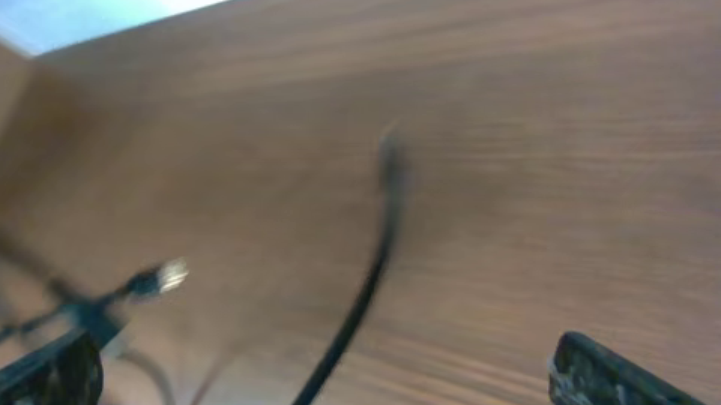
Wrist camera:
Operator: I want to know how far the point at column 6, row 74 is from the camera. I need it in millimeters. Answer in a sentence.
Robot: The point at column 6, row 74 sits about 879 mm away.
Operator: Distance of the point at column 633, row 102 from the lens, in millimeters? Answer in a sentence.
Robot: The depth is 335 mm.
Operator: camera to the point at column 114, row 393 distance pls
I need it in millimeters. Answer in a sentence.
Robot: It's 466 mm away.
